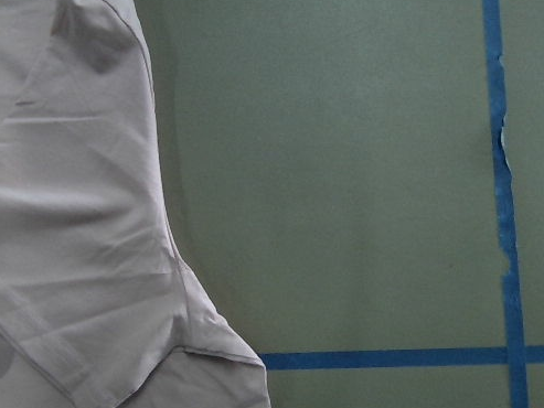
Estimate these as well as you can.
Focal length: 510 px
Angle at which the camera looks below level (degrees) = 82 degrees
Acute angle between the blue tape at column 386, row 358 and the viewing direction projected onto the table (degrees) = 90 degrees
